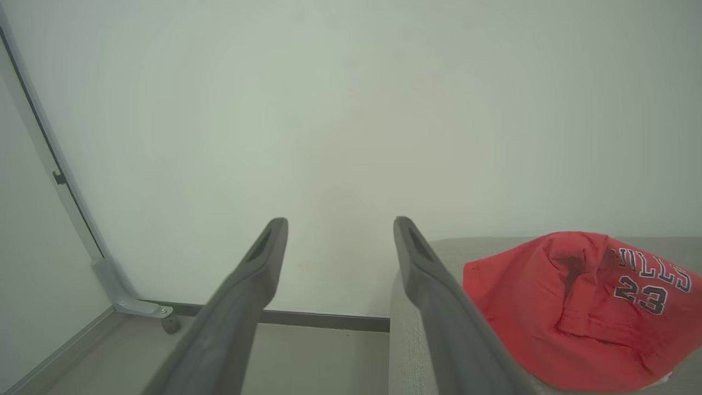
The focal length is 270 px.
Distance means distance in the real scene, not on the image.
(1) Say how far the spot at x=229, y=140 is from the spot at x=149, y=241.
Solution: Around 0.420 m.
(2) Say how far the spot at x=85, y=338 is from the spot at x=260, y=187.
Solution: Around 0.702 m.
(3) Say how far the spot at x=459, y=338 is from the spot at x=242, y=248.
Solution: Around 0.711 m.
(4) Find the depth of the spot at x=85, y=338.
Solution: Around 0.721 m.
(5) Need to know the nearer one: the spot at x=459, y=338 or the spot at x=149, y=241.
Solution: The spot at x=459, y=338.
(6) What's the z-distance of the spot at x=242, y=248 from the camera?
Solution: Around 0.698 m.
